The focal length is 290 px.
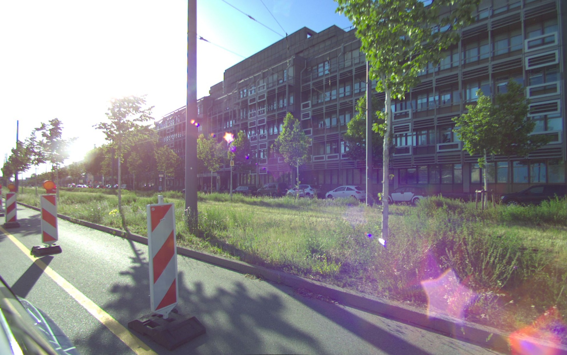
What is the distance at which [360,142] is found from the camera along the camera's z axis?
3092cm

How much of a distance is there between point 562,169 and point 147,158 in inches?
3120

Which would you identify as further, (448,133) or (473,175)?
(448,133)

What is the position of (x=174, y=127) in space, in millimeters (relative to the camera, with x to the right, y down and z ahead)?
(-27183, -12207, 76330)

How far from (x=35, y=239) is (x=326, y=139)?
3770 cm

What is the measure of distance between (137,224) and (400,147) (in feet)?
103

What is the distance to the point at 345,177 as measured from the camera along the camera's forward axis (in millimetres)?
41168

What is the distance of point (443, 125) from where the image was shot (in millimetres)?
31945

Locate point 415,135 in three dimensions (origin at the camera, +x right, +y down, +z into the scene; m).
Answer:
(15.85, -4.59, 34.09)

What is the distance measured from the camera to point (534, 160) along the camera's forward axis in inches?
1143

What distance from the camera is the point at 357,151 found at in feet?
93.1

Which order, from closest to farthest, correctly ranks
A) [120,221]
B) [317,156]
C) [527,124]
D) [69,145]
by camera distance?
[120,221] → [69,145] → [527,124] → [317,156]

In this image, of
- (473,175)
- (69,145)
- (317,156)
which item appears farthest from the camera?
(317,156)

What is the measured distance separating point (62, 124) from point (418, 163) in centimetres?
3380

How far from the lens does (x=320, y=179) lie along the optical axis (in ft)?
148

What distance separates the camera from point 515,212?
10.7m

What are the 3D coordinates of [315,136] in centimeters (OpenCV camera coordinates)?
(547, -573, 4394)

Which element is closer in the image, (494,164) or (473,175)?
(473,175)

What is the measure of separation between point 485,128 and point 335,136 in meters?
29.0

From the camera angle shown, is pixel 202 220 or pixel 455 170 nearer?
pixel 202 220

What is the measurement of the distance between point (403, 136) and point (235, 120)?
1253 inches

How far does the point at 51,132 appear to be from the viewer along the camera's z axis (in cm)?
1976

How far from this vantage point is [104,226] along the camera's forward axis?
30.8 feet
